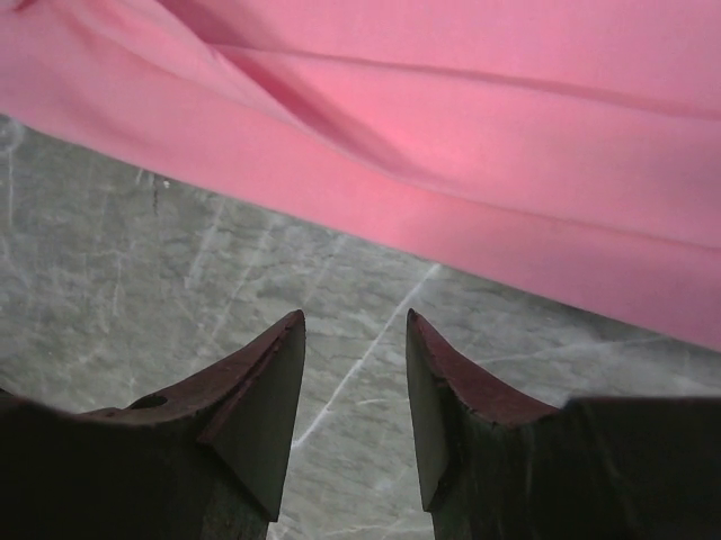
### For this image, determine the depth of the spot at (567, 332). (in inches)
I'd say 6.9 in.

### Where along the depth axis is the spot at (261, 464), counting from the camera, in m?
Its depth is about 0.094 m.

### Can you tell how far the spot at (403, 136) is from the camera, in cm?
Its depth is about 17.3 cm.

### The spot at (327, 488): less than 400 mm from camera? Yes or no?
Yes.

